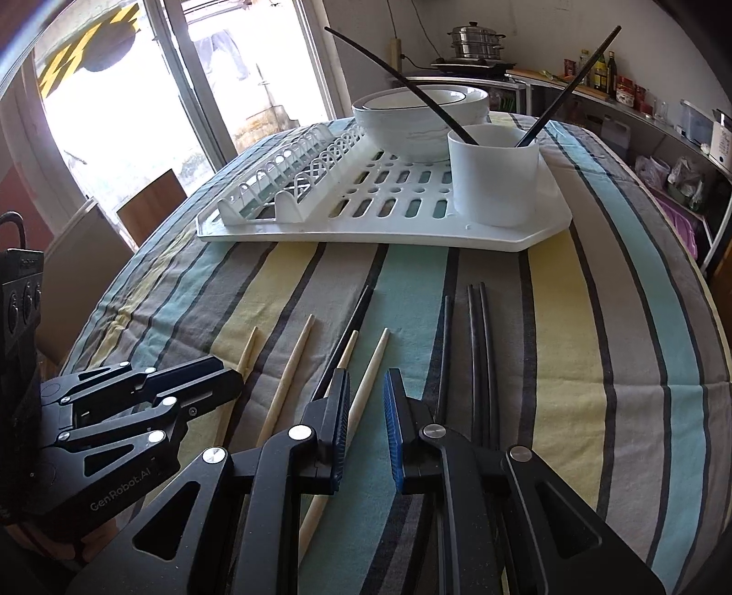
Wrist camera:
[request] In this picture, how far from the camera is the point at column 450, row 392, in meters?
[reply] 0.13 m
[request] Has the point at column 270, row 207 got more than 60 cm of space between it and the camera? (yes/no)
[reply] No
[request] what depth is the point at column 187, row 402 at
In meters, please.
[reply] 0.12 m
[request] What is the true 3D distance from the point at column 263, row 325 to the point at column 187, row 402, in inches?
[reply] 3 in
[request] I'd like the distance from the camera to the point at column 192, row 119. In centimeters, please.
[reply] 82 cm
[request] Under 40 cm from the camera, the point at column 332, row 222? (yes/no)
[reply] Yes
